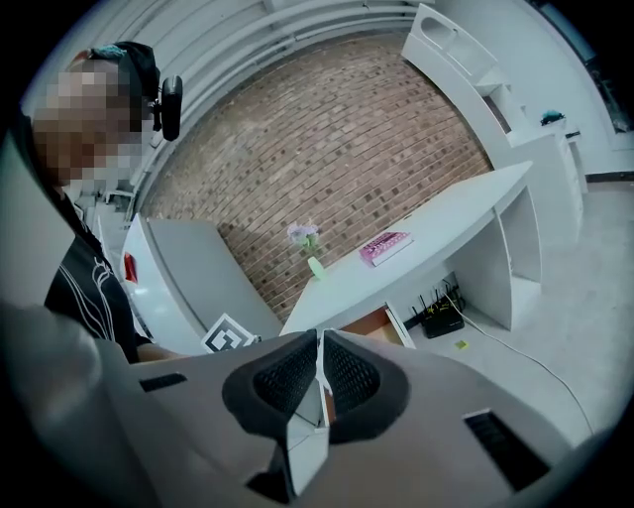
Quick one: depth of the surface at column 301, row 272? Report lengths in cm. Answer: About 106.2 cm.
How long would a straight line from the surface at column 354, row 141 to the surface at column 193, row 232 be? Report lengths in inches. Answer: About 47.7 in.
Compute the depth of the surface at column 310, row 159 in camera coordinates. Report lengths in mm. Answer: About 922 mm.
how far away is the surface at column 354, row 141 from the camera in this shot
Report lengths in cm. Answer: About 87.3 cm.
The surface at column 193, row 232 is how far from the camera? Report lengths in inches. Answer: About 30.1 in.
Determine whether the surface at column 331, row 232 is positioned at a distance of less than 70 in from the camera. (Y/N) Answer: Y.
